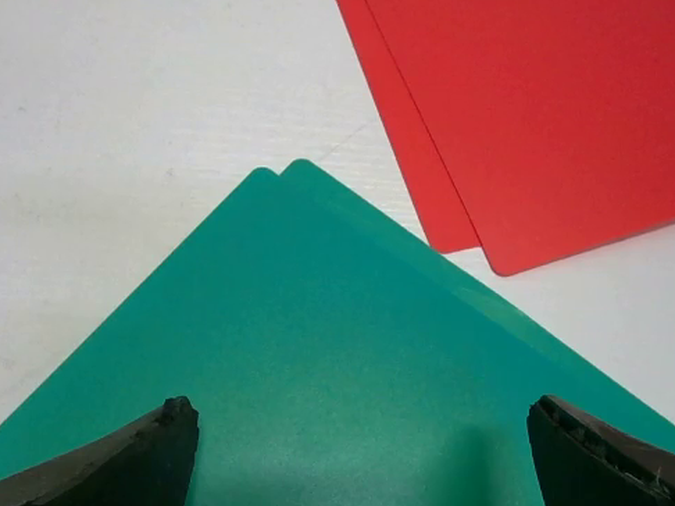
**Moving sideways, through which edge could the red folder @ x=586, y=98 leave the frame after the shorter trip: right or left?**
right

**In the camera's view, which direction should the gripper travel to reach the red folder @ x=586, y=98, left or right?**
right

